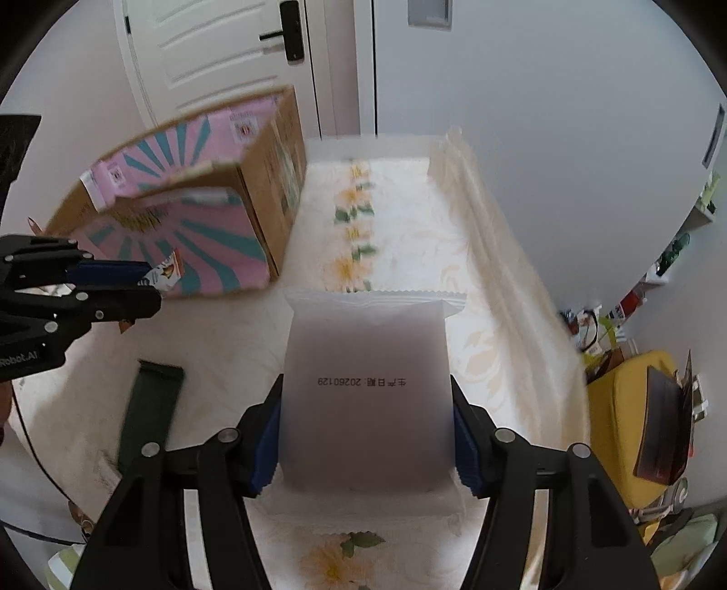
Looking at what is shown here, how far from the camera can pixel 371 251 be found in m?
0.214

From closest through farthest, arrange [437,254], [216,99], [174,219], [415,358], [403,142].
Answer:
[415,358] < [174,219] < [437,254] < [403,142] < [216,99]

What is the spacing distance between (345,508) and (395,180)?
28.3cm

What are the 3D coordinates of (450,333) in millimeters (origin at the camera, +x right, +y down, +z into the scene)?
(56, 15, 171)

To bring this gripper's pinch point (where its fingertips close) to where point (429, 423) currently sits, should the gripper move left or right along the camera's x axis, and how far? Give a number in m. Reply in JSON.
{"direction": "right", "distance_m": 0.019}

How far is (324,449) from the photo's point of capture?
0.260 feet

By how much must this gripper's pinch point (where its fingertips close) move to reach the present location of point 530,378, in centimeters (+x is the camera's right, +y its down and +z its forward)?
(9.5, 0.3, 0.7)

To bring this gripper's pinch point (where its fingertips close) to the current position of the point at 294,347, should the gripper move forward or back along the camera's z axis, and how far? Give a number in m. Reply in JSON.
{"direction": "back", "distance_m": 0.031}

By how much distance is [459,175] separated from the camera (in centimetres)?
21.2

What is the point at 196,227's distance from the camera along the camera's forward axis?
0.145 meters

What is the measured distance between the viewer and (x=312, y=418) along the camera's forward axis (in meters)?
0.084

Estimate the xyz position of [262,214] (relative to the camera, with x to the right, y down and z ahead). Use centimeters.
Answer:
(-6.3, -5.9, 15.8)

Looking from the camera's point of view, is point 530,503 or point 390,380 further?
point 390,380

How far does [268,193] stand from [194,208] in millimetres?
51

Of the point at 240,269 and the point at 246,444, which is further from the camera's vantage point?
the point at 240,269

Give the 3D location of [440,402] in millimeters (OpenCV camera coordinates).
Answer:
(25, 30, 83)

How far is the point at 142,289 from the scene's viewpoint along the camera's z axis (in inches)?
4.26

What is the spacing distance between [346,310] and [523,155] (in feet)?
1.162

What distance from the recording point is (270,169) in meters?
0.162

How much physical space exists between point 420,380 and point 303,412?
4.0 cm

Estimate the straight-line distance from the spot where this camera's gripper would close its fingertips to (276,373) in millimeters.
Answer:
63

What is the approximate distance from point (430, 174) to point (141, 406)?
0.334 m

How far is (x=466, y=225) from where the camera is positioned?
0.207m

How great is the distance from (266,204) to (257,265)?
0.042 meters

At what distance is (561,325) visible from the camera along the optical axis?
0.120 metres

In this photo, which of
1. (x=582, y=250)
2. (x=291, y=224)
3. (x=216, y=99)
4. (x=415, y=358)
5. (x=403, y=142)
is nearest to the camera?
(x=415, y=358)
